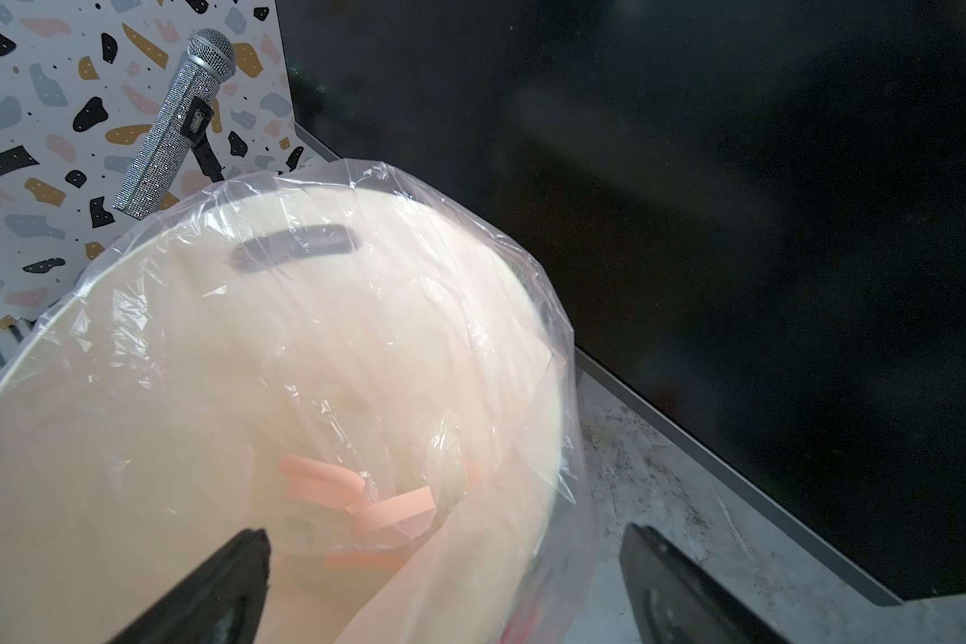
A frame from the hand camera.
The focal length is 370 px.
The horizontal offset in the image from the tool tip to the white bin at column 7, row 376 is 20 cm to the left.
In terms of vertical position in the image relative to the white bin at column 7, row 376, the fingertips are further down.
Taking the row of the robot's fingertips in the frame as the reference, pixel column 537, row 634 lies below it.
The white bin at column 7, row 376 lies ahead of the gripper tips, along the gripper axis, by 8 cm.
